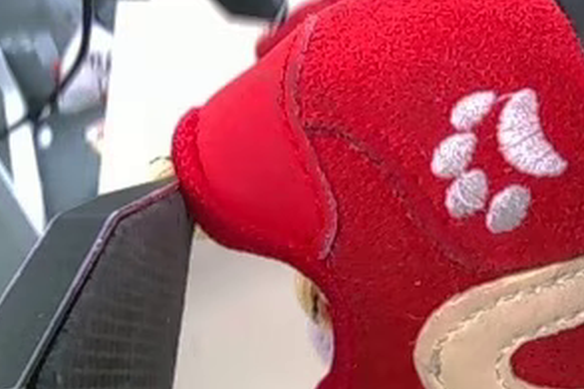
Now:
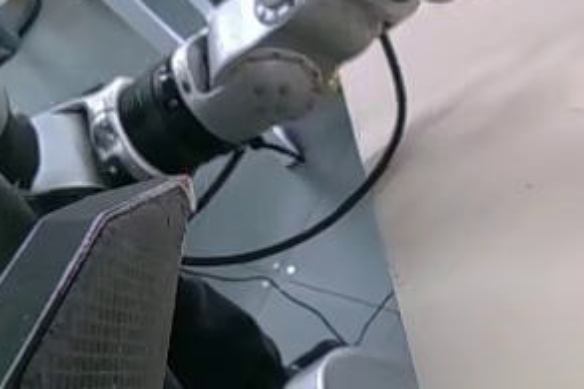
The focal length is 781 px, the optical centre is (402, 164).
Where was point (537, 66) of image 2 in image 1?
hidden
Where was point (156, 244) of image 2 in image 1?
on the gripper
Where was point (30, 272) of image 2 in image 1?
on the gripper
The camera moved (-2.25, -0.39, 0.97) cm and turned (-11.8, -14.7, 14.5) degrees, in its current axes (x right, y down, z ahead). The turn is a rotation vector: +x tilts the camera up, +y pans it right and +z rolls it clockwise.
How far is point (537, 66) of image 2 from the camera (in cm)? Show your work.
In image 1: hidden, so can't triangulate
Estimated depth ≈ 40.3 cm
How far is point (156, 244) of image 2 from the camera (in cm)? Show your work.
In image 1: it moves with the camera, so can't triangulate
Estimated depth ≈ 9.4 cm
